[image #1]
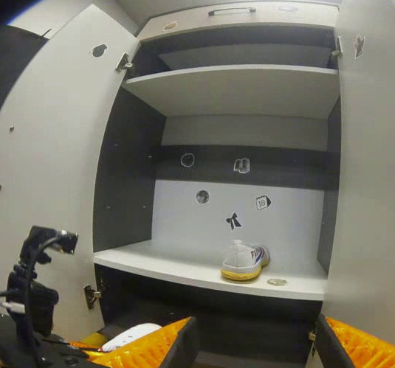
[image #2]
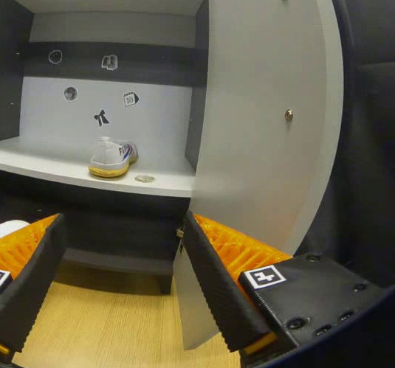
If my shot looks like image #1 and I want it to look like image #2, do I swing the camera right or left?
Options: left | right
right

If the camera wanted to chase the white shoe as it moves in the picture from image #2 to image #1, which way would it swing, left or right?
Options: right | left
right

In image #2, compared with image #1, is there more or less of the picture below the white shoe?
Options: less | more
more

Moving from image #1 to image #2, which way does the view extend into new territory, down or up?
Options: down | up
down

